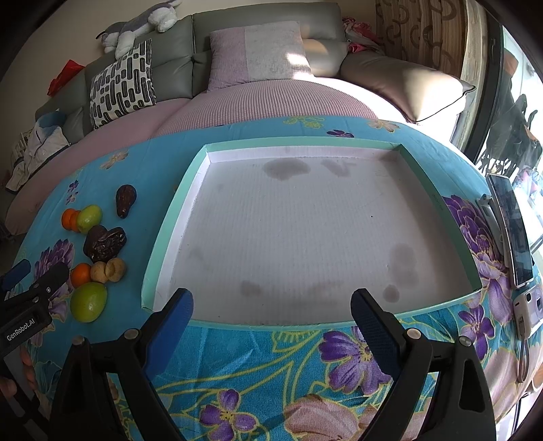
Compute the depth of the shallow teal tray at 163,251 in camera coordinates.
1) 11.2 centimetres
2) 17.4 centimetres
2

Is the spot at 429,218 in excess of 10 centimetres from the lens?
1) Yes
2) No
1

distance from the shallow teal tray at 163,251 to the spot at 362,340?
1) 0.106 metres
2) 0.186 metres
2

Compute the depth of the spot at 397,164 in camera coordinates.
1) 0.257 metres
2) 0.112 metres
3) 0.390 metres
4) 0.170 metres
1

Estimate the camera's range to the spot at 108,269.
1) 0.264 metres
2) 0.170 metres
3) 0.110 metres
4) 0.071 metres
2

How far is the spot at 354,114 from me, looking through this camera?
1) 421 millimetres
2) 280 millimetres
1

